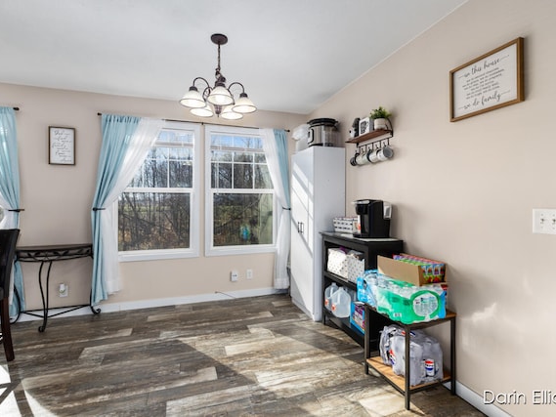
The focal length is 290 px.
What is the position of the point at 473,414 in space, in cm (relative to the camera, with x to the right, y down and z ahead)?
(115, 121, 169)

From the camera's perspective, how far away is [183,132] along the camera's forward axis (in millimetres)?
3536

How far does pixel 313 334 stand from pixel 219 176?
2181mm

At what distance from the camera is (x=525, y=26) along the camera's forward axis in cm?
149

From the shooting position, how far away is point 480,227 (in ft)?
5.64

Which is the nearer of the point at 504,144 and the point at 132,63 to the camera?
the point at 504,144

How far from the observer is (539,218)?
143cm

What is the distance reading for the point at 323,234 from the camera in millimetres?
2938

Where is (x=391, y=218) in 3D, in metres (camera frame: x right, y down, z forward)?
(0.98, 0.08, 2.48)

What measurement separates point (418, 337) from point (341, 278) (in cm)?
82

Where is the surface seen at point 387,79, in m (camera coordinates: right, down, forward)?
(0.95, -1.12, 2.49)

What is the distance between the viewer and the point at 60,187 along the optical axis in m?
3.09

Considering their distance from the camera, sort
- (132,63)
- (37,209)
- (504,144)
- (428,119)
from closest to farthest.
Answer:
(504,144) < (428,119) < (132,63) < (37,209)

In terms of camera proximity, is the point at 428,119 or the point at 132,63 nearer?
the point at 428,119

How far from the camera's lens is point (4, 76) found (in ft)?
9.11

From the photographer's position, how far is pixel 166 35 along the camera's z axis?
212 centimetres

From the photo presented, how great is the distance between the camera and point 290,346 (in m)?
2.49

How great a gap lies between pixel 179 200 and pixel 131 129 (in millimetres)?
972

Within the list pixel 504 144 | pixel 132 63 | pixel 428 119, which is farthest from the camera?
pixel 132 63

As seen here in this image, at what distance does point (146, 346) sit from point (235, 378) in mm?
974

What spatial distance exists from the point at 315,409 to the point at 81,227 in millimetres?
2983

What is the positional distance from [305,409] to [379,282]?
913 mm
